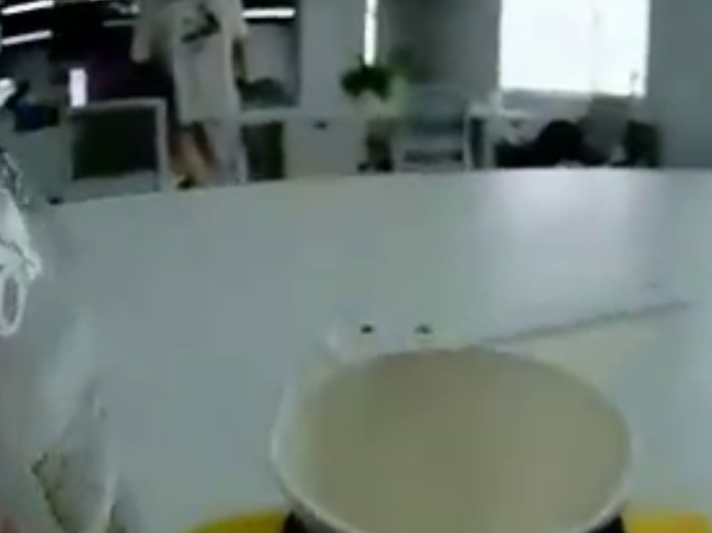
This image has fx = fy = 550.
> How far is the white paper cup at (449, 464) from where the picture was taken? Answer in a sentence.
The z-distance from the camera to the white paper cup at (449, 464) is 13 centimeters.
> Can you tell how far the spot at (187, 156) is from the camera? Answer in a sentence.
The spot at (187, 156) appears at a camera distance of 233 centimeters.
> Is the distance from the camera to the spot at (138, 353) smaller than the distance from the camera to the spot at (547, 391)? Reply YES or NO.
NO
